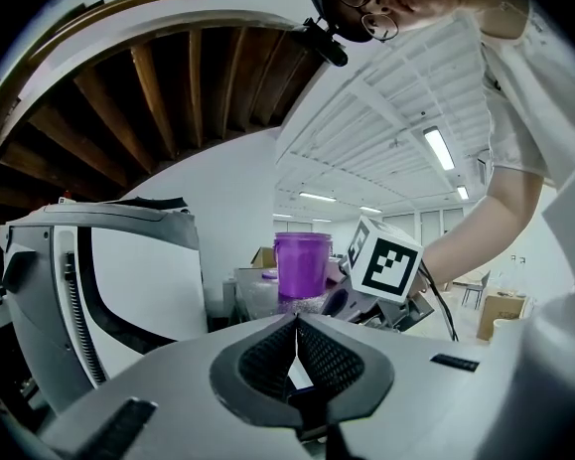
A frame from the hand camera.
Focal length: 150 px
does the purple bucket at (301, 263) sit further than 20 centimetres away from the lens
(yes/no) yes
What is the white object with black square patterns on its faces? A cube with fiducial markers
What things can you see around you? Bucket, marker cube, person, cardboard boxes, ceiling lights, wooden beams
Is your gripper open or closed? It looks closed or nearly closed, with the fingertips almost touching.
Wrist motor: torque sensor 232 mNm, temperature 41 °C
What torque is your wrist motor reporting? 232 mNm
